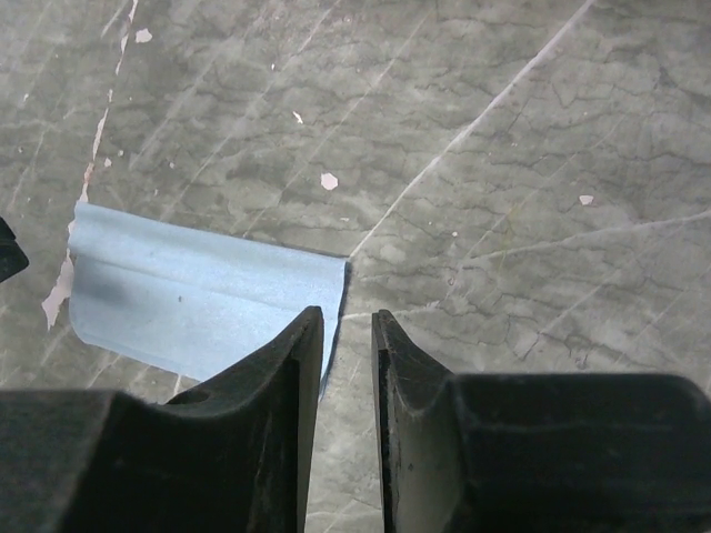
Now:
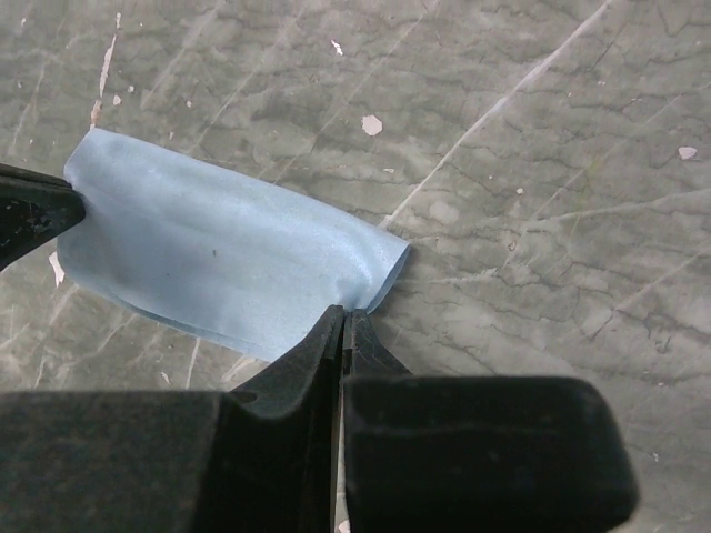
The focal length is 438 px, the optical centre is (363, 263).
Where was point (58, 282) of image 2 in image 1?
[49, 326]
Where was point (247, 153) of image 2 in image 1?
[222, 207]
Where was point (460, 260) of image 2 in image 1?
[408, 294]
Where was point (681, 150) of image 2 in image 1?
[581, 197]
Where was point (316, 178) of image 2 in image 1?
[282, 227]
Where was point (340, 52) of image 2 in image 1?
[300, 121]
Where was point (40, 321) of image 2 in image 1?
[31, 363]
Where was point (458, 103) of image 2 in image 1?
[400, 162]
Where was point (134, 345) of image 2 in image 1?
[121, 382]
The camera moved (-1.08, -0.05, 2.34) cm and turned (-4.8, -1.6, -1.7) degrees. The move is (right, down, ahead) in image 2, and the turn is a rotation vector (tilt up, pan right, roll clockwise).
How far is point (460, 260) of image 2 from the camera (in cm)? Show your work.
In image 1: (408, 294)
Lens distortion: small
Corrected for the turn = (408, 294) rotated by (4.8, 1.6, 1.7) degrees = (420, 259)
Shift in x = 420 - 460 = -40 px
Pixels from centre = 420 - 363 = 57 px
Depth = (focal length * move right - pixels from centre * move ahead) / shift = (438 * (-1.08) - 57 * 2.34) / (-40) = (-473.04 - 133.38) / (-40) = -606.42 / (-40) = 15.2 cm
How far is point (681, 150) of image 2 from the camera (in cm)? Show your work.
In image 1: (581, 197)
Lens distortion: small
Corrected for the turn = (581, 197) rotated by (4.8, 1.6, 1.7) degrees = (603, 165)
Shift in x = 603 - 681 = -78 px
Pixels from centre = 603 - 363 = 240 px
Depth = (focal length * move right - pixels from centre * move ahead) / shift = (438 * (-1.08) - 240 * 2.34) / (-78) = (-473.04 - 561.6) / (-78) = -1034.64 / (-78) = 13.3 cm
